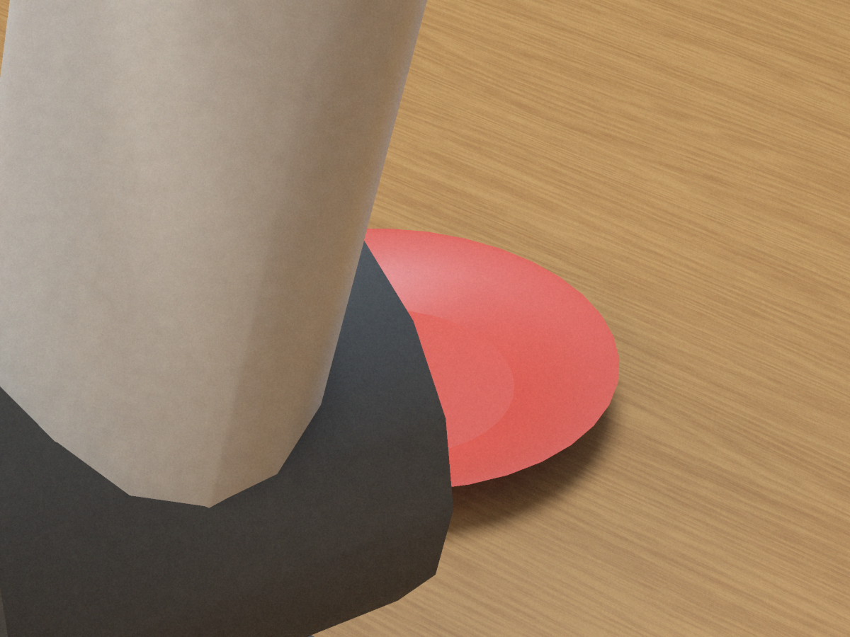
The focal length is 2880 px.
Prompt: What's the as-the-crow-flies distance from point (122,151) to point (729,262), in mm?
Response: 462 mm

Prompt: what is distance of point (444,403) to the camera
Answer in mm.
Response: 884 mm

Prompt: Which one is more distant from the lens: point (197,291) or point (438,548)?
Response: point (438,548)

Prompt: I want to know how far point (152,555) is from point (444,403). Answer in mm.
Response: 289 mm

